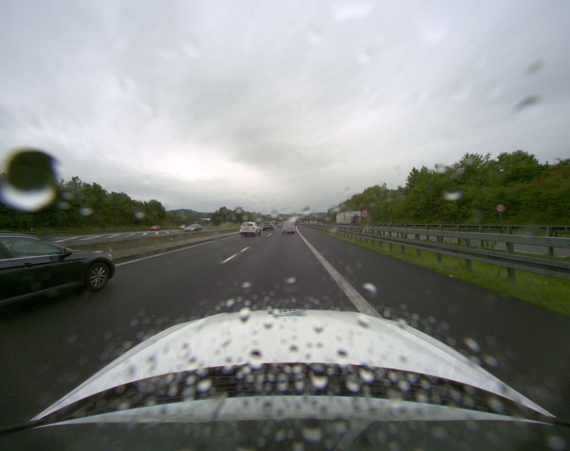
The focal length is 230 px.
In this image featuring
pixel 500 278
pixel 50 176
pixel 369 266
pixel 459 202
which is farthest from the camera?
pixel 50 176

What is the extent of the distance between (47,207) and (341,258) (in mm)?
53757

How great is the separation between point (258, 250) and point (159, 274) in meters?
6.56

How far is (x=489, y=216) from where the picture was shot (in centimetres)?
2678

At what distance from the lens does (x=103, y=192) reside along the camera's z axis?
60.2 m

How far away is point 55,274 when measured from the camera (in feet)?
14.2

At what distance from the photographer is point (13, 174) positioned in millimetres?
39763

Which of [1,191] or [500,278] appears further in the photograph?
[1,191]

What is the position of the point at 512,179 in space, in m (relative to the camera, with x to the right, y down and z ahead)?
(25.60, -5.05, 26.18)

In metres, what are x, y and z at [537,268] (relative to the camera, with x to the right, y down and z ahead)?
(5.02, 0.85, 4.66)

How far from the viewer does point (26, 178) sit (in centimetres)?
3941

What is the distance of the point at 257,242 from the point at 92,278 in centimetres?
1306

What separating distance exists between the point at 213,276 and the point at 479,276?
7.03 meters

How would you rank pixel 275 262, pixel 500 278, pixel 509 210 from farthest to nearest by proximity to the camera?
pixel 509 210 > pixel 275 262 > pixel 500 278

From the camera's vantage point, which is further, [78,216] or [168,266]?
[78,216]

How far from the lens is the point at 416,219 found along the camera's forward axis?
41260mm

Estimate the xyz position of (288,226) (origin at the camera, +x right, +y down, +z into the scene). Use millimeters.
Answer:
(472, 127, 30567)

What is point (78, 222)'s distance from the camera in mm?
48767

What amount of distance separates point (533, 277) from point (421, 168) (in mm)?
49865

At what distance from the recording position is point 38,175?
4103 cm

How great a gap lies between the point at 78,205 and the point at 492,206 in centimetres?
7154

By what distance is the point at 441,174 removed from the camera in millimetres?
38814

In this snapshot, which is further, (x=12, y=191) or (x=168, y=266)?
(x=12, y=191)
